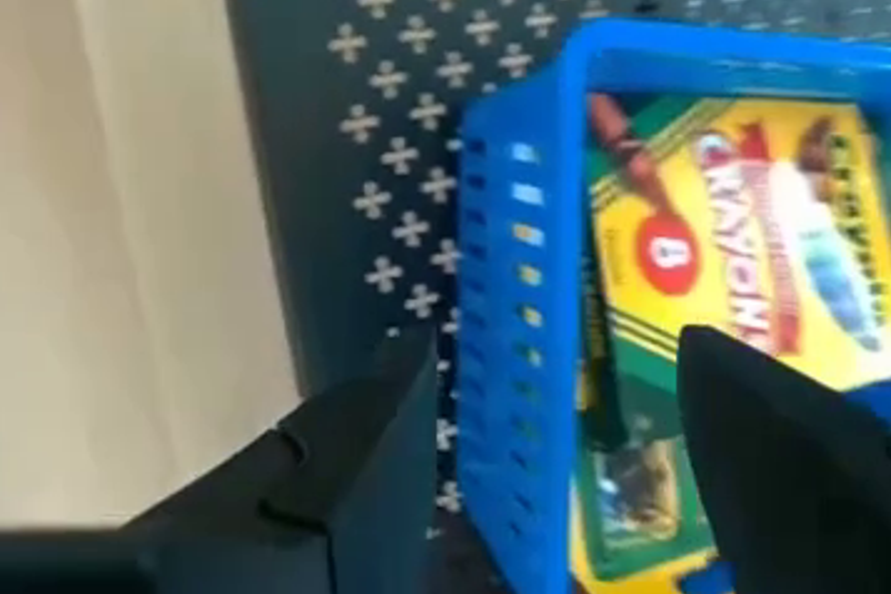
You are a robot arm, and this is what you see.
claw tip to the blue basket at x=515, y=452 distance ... 54 millimeters
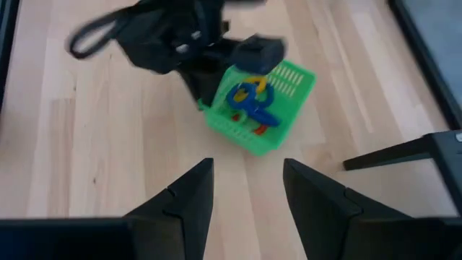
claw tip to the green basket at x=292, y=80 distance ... 263 millimeters
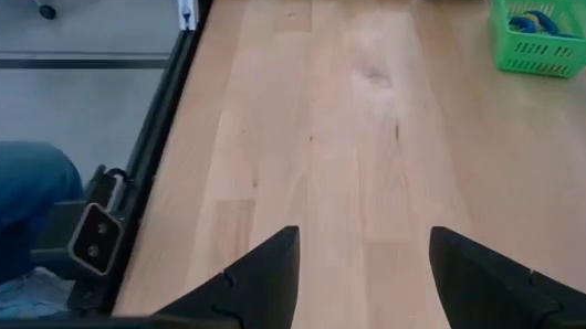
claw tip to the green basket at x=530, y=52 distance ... 394 millimeters
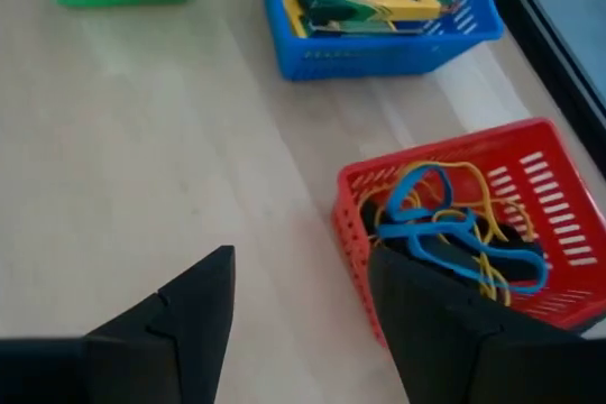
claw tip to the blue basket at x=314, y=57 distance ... 164 millimeters
